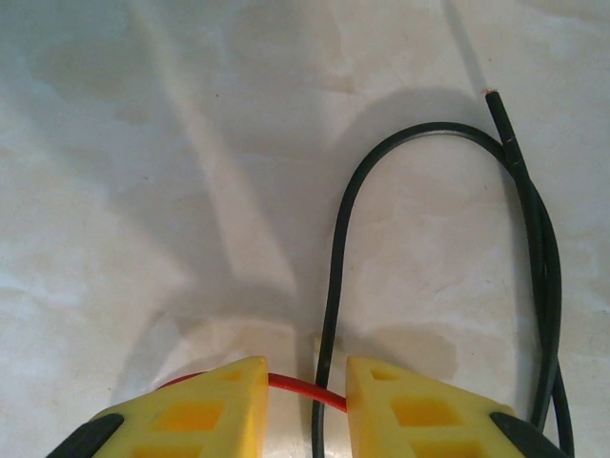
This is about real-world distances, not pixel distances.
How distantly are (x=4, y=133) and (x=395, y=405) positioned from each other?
12.0 cm

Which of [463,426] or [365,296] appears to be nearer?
[463,426]

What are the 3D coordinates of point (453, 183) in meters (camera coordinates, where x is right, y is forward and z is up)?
(0.039, 0.098, 0.013)

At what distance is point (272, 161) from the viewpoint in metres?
0.100

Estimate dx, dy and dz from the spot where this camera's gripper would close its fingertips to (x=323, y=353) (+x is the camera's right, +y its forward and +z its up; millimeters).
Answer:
(4, 6, 3)

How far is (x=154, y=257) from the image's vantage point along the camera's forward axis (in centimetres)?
10.2

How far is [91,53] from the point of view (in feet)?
0.329

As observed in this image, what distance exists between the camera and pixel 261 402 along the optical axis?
8.3 centimetres

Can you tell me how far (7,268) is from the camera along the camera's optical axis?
0.339 feet

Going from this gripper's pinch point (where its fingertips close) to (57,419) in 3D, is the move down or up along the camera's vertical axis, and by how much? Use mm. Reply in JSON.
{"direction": "down", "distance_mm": 17}

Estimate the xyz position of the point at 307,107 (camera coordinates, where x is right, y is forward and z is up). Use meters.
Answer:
(0.001, 0.099, 0.033)

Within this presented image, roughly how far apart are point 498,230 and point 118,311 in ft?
0.344

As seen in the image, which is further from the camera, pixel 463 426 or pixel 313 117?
pixel 313 117

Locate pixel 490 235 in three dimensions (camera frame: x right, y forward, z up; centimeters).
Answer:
(4.9, 9.9, -0.1)

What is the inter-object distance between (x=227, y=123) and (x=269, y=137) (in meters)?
0.012

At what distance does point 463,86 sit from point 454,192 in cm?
2.8

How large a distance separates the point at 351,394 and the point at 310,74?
0.081 metres

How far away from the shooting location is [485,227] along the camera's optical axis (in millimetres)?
99

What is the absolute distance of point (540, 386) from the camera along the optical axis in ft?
0.320

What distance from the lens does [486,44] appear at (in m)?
0.097

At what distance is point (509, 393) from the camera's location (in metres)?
0.100

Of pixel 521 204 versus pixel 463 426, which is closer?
pixel 463 426

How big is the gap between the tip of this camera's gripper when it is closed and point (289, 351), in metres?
0.010

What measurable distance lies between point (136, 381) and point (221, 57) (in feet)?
0.299

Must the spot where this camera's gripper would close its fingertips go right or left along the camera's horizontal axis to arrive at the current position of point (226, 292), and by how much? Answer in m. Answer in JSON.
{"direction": "left", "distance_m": 0.022}
